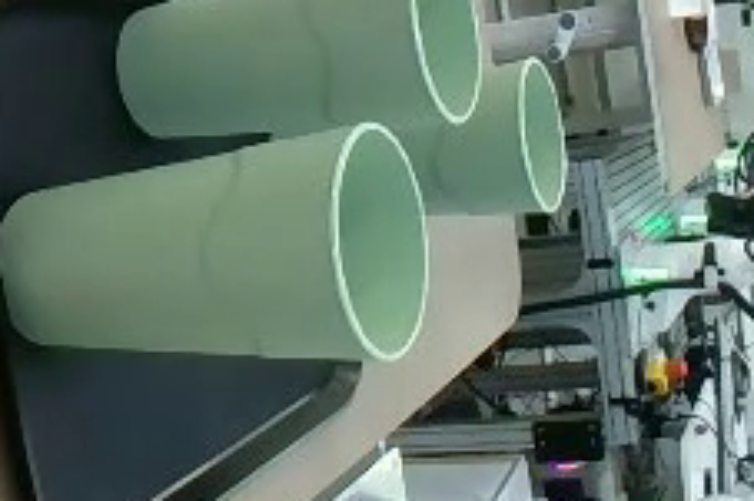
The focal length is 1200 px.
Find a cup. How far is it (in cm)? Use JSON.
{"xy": [277, 250], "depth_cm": 40.4}
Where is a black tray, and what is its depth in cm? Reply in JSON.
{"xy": [127, 439], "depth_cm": 54.0}
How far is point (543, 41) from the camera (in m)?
2.455
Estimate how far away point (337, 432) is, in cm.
73.6
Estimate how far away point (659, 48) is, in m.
2.327
